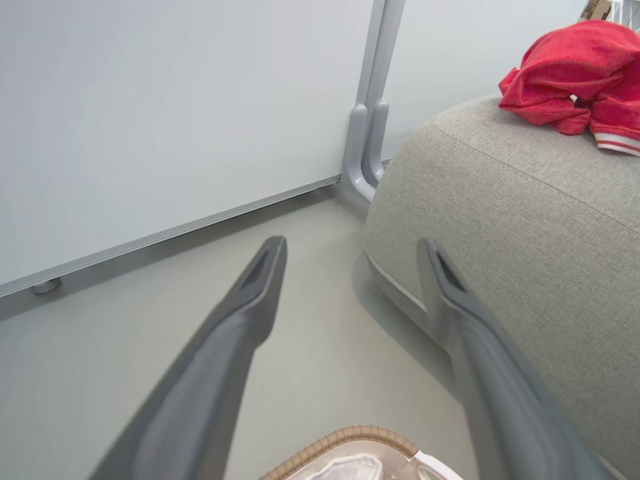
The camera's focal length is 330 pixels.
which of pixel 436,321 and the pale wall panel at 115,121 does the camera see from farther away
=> The pale wall panel at 115,121
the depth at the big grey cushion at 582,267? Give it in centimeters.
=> 27.4 cm
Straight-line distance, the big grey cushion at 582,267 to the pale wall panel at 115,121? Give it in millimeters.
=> 536 mm
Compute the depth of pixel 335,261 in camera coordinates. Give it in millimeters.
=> 643 mm
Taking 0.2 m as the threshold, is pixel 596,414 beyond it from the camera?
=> Yes
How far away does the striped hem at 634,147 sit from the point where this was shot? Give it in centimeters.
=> 29.4 cm
